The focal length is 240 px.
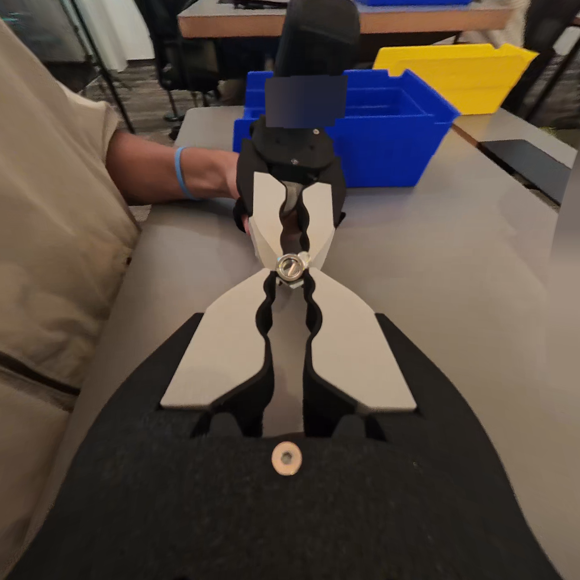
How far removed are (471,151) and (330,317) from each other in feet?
1.849

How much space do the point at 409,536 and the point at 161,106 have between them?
3.709m

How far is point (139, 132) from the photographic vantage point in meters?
2.332

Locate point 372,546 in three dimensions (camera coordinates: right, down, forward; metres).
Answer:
(0.013, 0.041, 0.039)

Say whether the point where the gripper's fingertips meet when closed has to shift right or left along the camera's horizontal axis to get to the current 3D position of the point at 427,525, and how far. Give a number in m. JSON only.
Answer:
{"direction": "right", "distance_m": 0.024}

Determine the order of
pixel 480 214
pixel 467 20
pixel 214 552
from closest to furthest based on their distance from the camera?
pixel 214 552 < pixel 480 214 < pixel 467 20

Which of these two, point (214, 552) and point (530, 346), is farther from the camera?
point (530, 346)

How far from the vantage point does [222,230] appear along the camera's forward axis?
13.00 inches

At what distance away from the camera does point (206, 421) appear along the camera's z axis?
0.204 ft

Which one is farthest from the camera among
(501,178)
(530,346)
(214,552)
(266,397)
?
(501,178)

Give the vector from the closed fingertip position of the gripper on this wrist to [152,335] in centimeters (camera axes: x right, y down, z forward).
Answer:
(-13.5, 5.4, 9.5)

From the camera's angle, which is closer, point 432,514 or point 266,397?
point 432,514

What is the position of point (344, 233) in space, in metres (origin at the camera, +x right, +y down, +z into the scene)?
(0.073, -0.075, 0.325)

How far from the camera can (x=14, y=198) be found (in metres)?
0.192

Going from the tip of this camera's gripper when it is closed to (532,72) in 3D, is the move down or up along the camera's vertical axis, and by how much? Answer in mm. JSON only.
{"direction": "up", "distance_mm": 847}

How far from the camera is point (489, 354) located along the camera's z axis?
22.4 centimetres

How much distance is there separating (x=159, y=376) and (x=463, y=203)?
17.43 inches

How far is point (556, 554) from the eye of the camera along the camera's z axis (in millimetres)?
148

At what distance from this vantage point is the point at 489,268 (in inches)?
11.22

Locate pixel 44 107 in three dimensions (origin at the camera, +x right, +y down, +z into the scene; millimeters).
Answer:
(-229, -170, 227)

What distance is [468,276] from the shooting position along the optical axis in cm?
27.8

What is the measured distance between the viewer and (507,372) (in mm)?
213

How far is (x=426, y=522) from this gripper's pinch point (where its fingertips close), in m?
0.116

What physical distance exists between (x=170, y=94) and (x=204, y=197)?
2.865m

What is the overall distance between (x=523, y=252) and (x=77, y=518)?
1.394ft

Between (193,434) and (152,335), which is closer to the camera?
(193,434)

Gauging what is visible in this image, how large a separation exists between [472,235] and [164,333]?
389 mm
